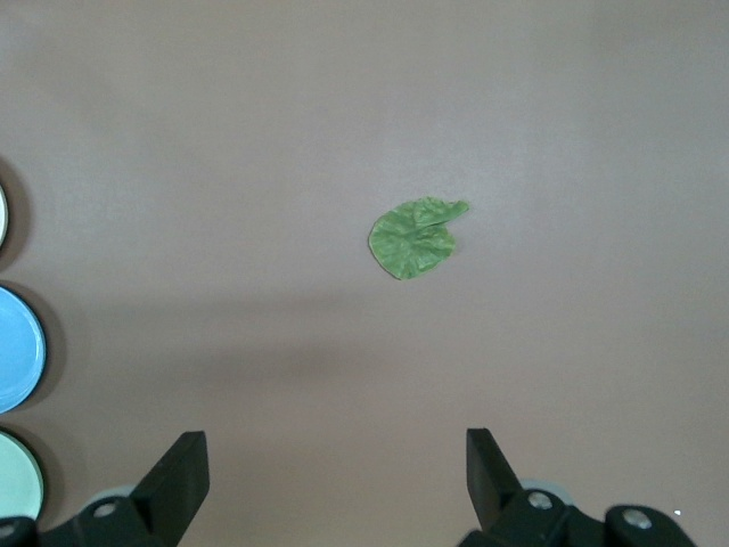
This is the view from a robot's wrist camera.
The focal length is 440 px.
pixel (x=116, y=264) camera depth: 0.63 m
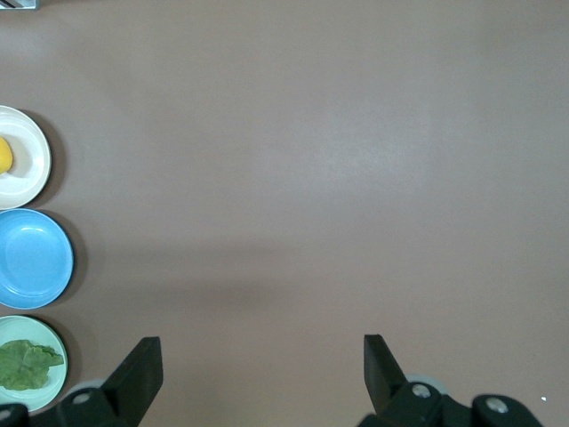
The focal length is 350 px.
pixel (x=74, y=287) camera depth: 0.69 m
